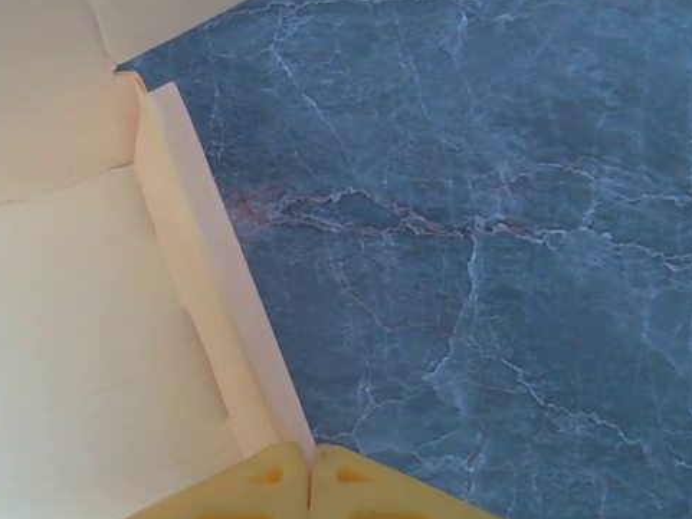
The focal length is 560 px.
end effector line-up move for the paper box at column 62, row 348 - left by 5 cm; up by 0 cm
